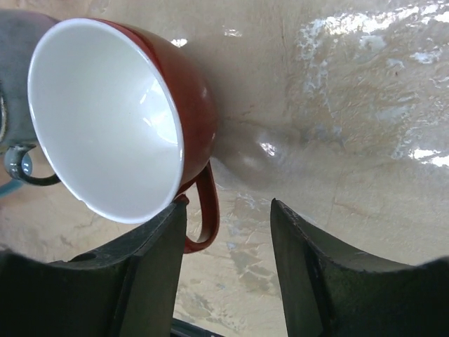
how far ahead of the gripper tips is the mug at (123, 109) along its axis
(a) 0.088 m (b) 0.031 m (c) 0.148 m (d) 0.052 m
a

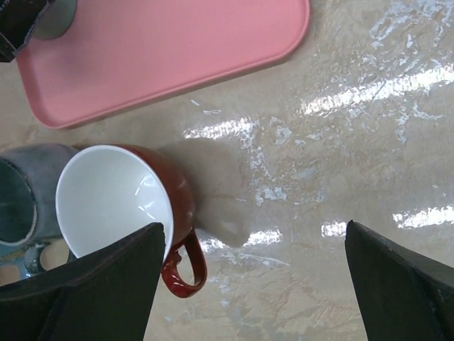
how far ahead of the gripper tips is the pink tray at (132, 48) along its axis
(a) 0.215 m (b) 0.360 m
a

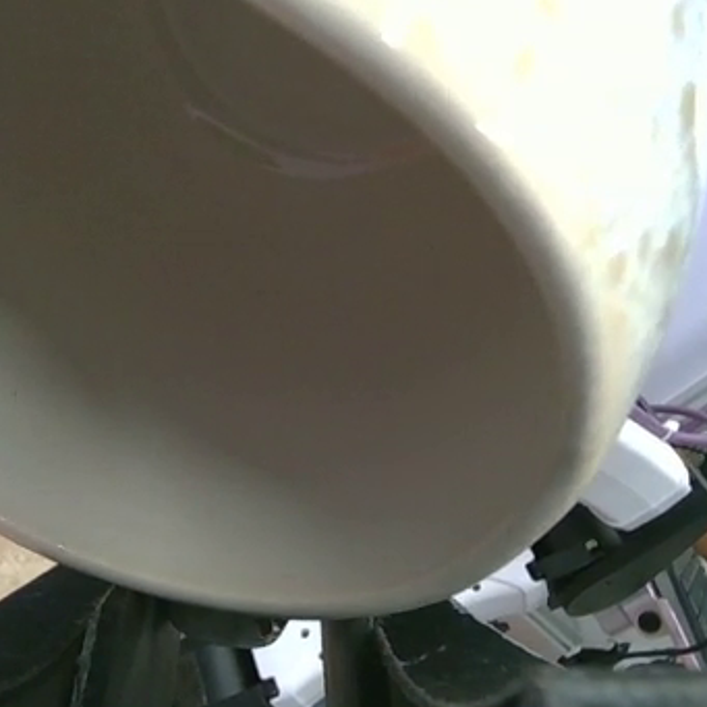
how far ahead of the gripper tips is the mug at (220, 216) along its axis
0.019 m.

